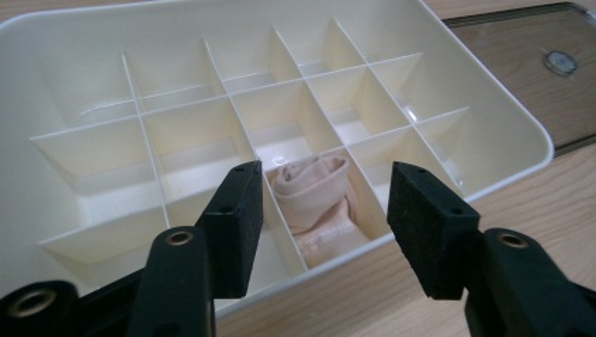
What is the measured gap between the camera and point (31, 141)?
0.173m

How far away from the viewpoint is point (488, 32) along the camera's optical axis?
381mm

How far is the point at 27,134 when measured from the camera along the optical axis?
176 millimetres

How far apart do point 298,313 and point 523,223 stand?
200 mm

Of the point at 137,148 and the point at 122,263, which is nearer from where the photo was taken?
the point at 122,263

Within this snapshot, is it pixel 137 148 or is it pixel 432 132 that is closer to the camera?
pixel 137 148

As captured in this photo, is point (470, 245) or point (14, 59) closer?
point (470, 245)

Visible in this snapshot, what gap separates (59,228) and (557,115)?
0.449 m

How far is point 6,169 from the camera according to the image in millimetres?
151

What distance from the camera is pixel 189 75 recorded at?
0.253 metres

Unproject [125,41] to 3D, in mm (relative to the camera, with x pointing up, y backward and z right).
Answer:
(89, -211, -120)

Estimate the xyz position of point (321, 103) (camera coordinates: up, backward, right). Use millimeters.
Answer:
(56, -258, 19)

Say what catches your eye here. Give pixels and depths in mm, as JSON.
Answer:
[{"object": "lid", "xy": [534, 77], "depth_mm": 350}, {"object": "sock", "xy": [316, 197], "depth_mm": 172}]

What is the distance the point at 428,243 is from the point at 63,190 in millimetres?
214

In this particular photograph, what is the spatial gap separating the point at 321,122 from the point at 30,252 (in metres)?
0.178

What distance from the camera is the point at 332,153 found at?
0.645 ft

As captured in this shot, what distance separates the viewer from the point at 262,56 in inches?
10.58

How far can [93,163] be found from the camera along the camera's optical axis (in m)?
0.204
